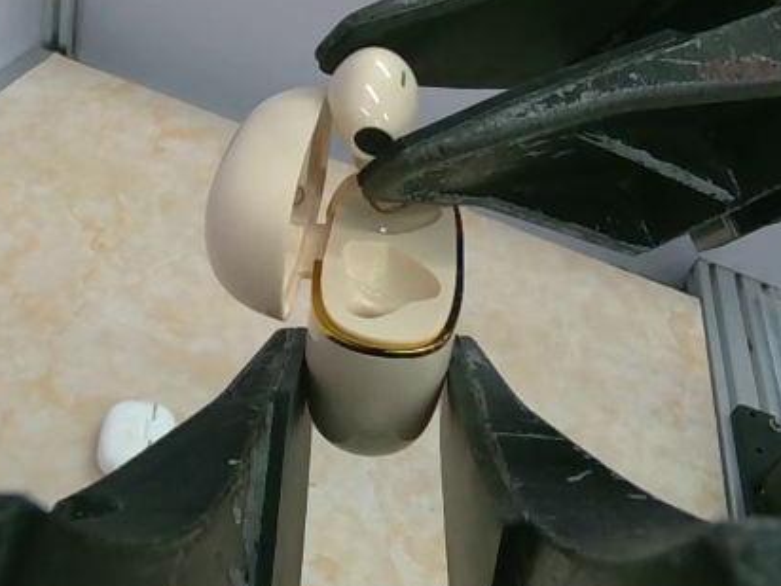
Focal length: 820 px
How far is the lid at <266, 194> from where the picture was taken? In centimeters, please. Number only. 12.0
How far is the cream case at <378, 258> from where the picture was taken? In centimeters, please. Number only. 12.8
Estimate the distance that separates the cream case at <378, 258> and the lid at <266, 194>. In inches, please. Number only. 0.8
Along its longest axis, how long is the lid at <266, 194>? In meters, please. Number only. 0.034
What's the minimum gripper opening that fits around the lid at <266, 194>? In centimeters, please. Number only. 1.7
